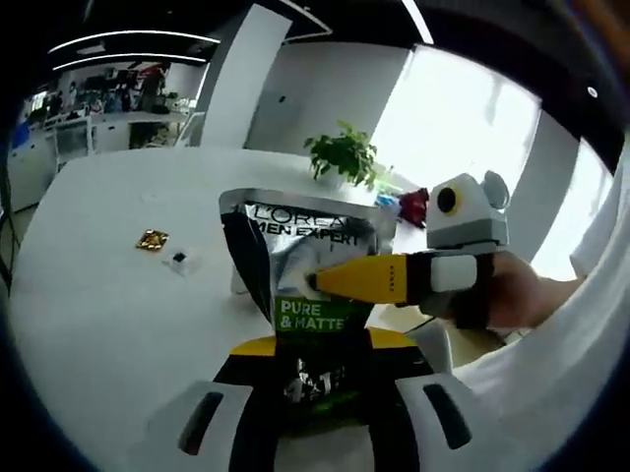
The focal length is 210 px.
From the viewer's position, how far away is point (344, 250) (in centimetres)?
10.0

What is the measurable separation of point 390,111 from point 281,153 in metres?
1.692

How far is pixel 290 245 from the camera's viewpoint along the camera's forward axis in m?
0.096

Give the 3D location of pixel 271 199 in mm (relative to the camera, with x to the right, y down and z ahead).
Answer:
(-24, -18, 101)

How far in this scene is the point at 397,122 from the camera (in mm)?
2157

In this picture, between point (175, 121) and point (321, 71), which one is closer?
point (175, 121)

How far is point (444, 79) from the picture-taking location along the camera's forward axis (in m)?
1.624

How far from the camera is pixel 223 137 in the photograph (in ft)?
8.155

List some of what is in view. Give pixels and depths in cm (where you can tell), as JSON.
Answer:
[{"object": "potted plant", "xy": [344, 157], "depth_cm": 95.0}, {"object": "table", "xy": [89, 295]}]

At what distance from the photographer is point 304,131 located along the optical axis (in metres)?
2.823

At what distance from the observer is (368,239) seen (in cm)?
10.3

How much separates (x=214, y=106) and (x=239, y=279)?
280.3 cm

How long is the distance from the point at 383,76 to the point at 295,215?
2.959 m

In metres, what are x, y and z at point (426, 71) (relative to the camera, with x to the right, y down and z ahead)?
(1.324, -2.039, 1.716)

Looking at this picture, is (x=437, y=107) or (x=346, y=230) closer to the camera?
(x=346, y=230)

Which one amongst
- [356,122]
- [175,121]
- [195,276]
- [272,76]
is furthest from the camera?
[272,76]

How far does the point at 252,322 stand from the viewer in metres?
0.300

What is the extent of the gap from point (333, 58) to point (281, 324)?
11.417 ft
